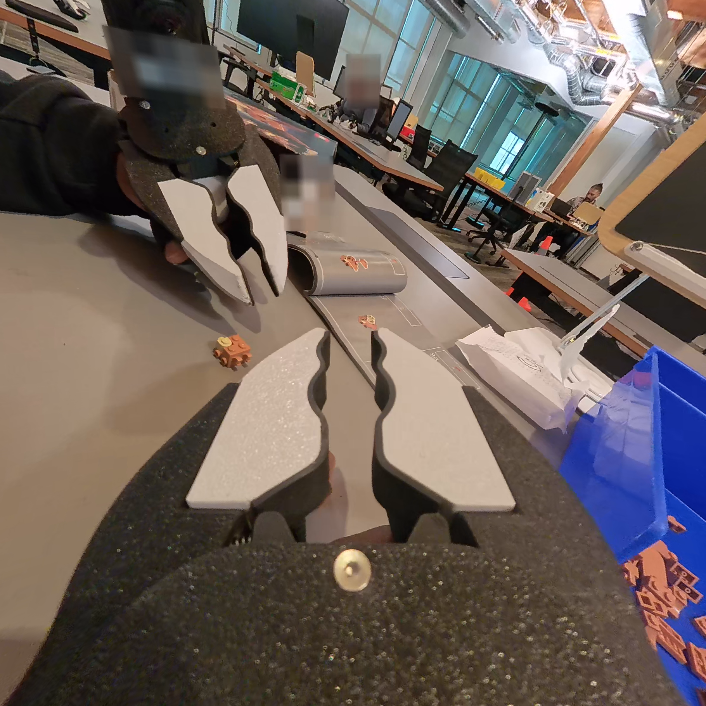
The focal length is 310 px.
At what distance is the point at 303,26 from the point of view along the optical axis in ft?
8.846

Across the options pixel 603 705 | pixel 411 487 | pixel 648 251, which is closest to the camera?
pixel 603 705

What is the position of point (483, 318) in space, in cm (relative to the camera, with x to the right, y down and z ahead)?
(19.2, -5.0, 46.0)

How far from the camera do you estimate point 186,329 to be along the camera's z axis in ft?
0.734

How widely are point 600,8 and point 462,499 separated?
24.256ft

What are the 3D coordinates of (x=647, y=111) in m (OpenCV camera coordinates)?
(4.635, -3.813, 4.980)

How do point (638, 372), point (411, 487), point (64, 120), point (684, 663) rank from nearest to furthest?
point (411, 487), point (684, 663), point (64, 120), point (638, 372)

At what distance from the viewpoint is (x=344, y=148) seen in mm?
2598

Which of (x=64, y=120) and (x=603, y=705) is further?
(x=64, y=120)

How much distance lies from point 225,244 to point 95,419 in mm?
124

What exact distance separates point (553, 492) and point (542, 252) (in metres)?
3.511

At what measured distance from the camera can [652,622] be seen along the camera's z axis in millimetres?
184

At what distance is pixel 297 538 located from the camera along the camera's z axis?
0.153 m

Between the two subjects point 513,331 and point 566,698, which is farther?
point 513,331

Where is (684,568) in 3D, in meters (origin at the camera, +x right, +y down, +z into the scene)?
(0.241, 0.157, 0.227)

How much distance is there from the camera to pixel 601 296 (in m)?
1.718

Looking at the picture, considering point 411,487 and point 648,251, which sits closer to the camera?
point 411,487

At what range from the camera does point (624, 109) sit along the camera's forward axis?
473.1 cm

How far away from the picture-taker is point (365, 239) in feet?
1.679

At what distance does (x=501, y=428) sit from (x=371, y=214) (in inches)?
24.62

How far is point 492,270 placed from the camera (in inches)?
161.70

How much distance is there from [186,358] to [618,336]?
164.1cm

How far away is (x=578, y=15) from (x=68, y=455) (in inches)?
305.52
